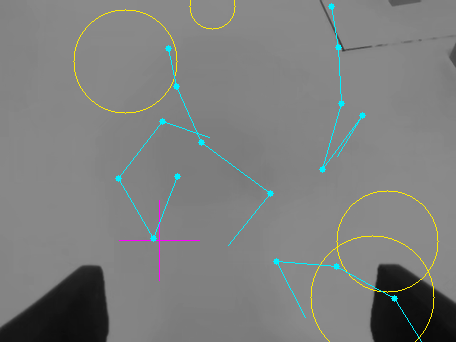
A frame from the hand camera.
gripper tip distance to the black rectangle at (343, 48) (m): 0.434
